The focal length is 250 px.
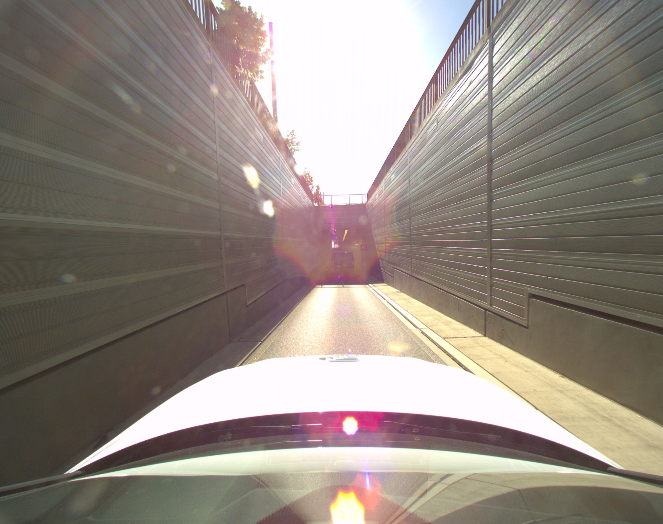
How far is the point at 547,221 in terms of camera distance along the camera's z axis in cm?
323

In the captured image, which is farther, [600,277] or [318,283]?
[318,283]

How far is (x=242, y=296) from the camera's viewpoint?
5409 millimetres

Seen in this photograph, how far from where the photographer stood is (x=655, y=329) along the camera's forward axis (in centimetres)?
219

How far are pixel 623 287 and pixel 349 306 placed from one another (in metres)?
6.28

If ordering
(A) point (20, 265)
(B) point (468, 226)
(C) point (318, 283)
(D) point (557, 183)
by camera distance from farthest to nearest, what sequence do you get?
(C) point (318, 283) → (B) point (468, 226) → (D) point (557, 183) → (A) point (20, 265)

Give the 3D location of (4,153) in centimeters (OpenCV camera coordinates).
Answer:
(-212, -67, 158)

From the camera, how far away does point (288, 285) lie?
1011cm

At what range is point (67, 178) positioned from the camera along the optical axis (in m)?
1.96

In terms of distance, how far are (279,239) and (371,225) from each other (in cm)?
1289

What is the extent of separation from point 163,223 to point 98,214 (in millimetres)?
813

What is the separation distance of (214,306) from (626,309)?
5.16 metres

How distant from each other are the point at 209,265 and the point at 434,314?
549 centimetres

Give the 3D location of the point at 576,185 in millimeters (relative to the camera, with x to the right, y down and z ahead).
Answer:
(2745, -841, 2833)

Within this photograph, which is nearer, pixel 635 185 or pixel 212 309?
pixel 635 185

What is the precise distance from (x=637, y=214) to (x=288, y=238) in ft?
32.3

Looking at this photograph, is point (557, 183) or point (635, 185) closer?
point (635, 185)

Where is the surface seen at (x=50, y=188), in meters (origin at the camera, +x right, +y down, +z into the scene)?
(-2.11, -0.52, 1.83)

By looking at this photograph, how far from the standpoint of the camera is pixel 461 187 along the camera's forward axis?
17.8 feet

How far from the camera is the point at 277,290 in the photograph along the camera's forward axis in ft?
27.4

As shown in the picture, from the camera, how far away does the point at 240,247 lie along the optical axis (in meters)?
5.39

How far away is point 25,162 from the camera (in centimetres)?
170

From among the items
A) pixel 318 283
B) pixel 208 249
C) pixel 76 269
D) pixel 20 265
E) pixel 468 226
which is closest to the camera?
pixel 20 265
